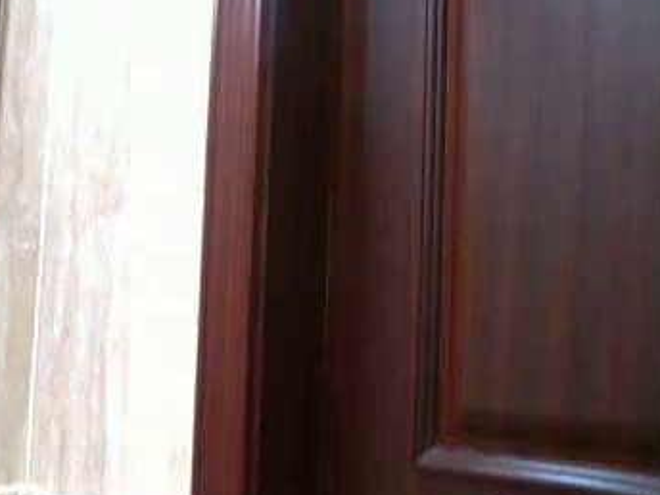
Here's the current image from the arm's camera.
range to point (469,311) (cm) ... 59.3
point (309,444) distance from lens (cm) ... 66.2
point (304,281) depth from viewpoint (cm) ... 66.7
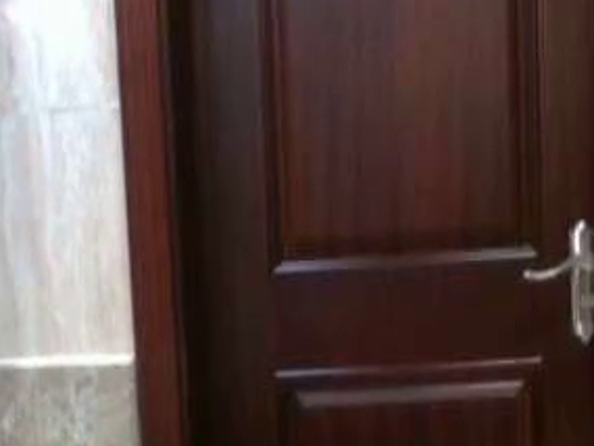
range to point (117,169) (cm) ... 110.3
point (328,228) distance from lens (cm) ... 113.9
point (317,313) depth from viewpoint (cm) ... 113.8
